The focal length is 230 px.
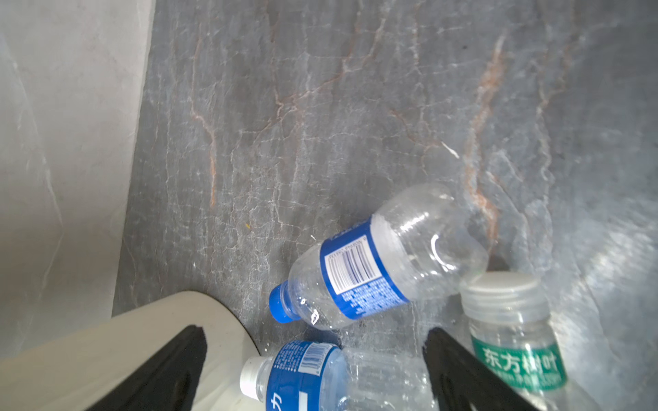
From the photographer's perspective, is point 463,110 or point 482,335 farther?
point 463,110

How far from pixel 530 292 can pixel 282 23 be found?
0.26 m

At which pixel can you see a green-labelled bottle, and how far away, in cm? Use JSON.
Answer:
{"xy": [512, 338], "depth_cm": 12.3}

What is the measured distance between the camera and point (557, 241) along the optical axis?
0.467 ft

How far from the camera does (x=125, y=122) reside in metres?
0.34

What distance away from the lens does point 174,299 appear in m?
0.27

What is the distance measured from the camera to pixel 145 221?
332 millimetres

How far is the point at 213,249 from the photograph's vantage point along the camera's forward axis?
0.902ft

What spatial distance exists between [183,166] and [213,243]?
9.8 cm

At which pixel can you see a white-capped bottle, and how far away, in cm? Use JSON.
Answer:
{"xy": [313, 377], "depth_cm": 16.7}

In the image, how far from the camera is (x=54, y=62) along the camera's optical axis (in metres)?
0.26

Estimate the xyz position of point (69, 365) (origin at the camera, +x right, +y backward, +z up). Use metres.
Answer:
(-0.176, -0.164, -0.108)

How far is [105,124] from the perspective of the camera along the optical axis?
319 mm

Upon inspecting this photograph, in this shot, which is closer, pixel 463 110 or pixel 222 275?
pixel 463 110

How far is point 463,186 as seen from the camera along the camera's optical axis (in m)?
0.16

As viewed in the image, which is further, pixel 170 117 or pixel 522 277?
pixel 170 117

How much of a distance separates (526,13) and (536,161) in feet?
0.28

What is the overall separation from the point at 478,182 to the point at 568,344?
108mm

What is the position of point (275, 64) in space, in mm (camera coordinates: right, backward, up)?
(-37, -217, 125)
